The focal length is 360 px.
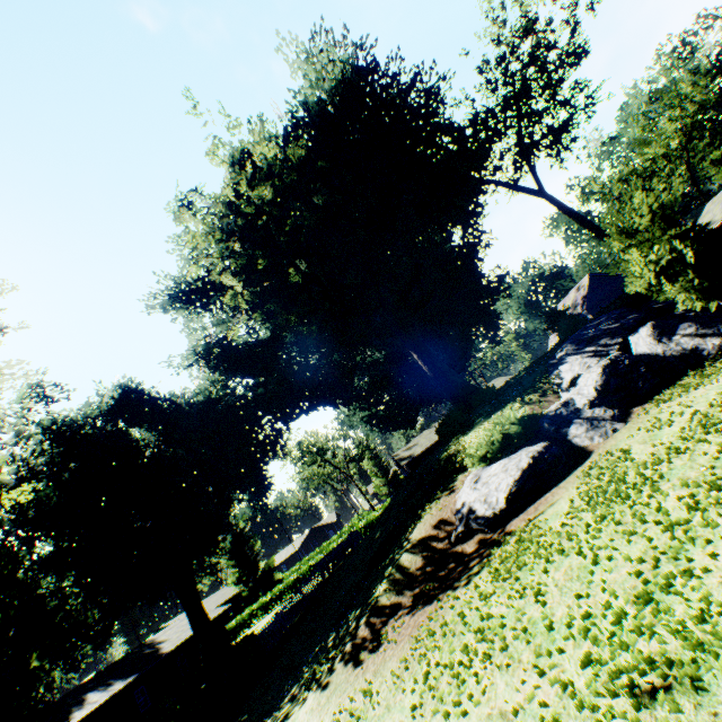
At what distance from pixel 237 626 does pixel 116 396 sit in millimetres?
33214

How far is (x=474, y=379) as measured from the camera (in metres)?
66.2

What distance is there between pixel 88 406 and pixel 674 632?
38141mm

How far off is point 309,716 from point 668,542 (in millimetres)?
7961

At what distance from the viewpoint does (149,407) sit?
103 ft

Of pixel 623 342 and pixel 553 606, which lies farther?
pixel 623 342

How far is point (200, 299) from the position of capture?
3238 centimetres

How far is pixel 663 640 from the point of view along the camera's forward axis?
3.55 metres

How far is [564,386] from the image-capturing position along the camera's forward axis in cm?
1363

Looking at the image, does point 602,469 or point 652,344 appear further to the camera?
point 652,344

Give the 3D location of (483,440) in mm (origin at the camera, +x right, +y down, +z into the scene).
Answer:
(4429, 2878, 13062)

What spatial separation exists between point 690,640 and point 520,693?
2032 mm

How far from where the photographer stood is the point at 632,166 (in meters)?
46.6

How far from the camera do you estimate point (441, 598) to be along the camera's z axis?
8523 mm

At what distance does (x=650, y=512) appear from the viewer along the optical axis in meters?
5.81

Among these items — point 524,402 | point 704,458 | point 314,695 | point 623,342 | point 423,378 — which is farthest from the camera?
point 423,378

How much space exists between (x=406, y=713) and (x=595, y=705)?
10.6ft

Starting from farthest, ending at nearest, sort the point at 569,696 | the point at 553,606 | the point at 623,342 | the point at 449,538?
the point at 623,342 > the point at 449,538 > the point at 553,606 > the point at 569,696

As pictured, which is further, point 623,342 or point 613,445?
point 623,342

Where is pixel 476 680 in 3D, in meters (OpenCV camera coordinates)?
(1.58, 4.37, 4.94)

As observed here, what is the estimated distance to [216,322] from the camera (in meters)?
28.2

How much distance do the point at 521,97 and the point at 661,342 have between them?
17.2m

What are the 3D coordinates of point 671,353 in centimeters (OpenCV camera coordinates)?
(1009, -24, 1172)
